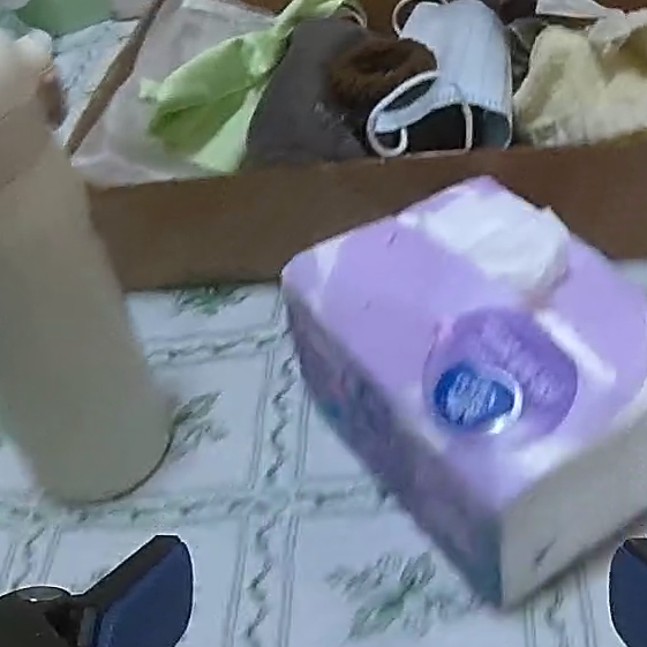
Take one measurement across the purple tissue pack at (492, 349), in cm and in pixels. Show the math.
True size ≈ 13.8 cm
Edge pixels: (379, 220), (638, 517)
Size in pixels = √((638 − 379)² + (517 − 220)²) = 394 px
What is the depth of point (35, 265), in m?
0.258
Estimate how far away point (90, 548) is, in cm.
31.3
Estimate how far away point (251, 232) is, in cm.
37.7
